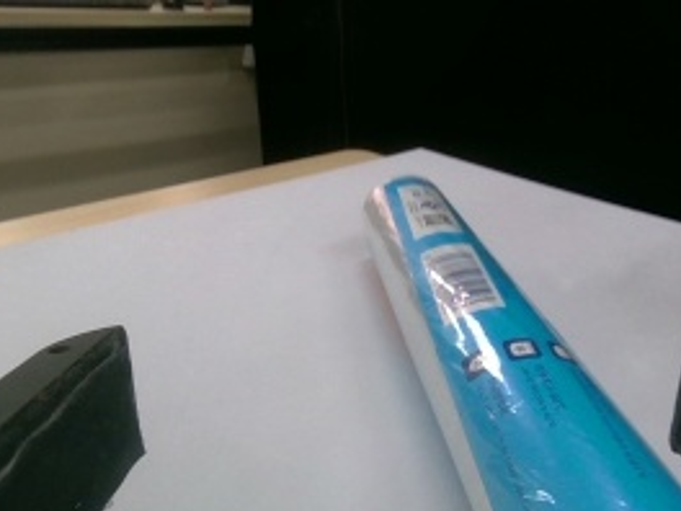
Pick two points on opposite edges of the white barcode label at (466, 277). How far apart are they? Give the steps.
Actual size ≈ 2.4 cm
Edges: (434, 288), (485, 271)
Size in pixels = sqrt((485 - 434)^2 + (288 - 271)^2) = 54 px
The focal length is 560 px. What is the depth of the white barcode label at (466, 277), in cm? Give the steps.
Distance from the camera = focal length * actual size / size in pixels = 560 * 2.4 / 54 = 24.9 cm
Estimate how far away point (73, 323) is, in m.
0.295
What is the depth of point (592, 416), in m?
0.166
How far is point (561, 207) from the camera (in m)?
0.498
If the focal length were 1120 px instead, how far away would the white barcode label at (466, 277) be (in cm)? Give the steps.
Distance from the camera = focal length * actual size / size in pixels = 1120 * 2.4 / 54 = 49.8 cm
